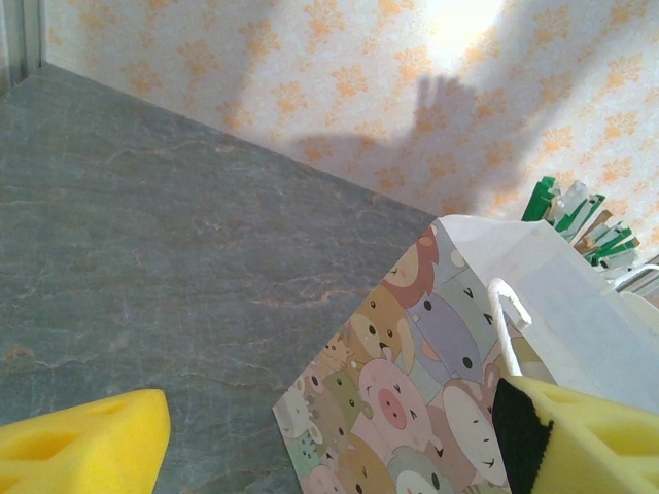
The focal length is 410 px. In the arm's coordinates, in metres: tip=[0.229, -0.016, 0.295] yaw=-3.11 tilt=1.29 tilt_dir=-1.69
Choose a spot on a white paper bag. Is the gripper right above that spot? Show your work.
White paper bag: at (598, 349)
Where the gripper would land: below the picture
Error right in the picture ~ 0.220 m
Error up in the picture ~ 0.099 m
Picture right, in the arm's axes = (cos(yaw), sin(yaw)) = (cos(-3.11), sin(-3.11)) = (-1.000, -0.032)
Picture up, in the arm's axes = (-sin(yaw), cos(yaw)) = (0.032, -1.000)
Move = error right * picture right + error up * picture up = 0.220 * (-1.000, -0.032) + 0.099 * (0.032, -1.000) = (-0.217, -0.106) m
Target = tip + move = (0.229, -0.016) + (-0.217, -0.106) = (0.012, -0.122) m
Length of the move = sqrt((-0.217)**2 + (-0.106)**2) = 0.242 m
Lined up (within 0.02 m)? 0.242 >= 0.02, so no
